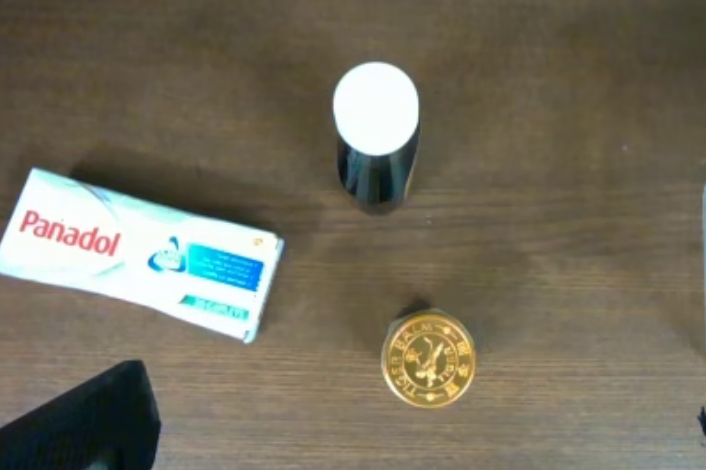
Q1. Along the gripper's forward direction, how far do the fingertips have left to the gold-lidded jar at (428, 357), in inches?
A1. Roughly 4.5 inches.

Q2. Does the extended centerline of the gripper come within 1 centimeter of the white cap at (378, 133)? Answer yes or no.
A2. no

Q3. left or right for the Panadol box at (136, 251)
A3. I'm going with left.

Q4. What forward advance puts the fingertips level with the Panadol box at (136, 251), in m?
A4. That'd be 0.149 meters.

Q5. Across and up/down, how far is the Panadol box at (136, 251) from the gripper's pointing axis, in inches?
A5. It's 5.4 inches to the left and 2.7 inches down in the gripper's frame.

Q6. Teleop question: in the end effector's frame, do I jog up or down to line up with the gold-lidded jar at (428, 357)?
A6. Move down.

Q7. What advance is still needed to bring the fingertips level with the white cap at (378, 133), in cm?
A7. Roughly 12.0 centimeters ahead of the tips.

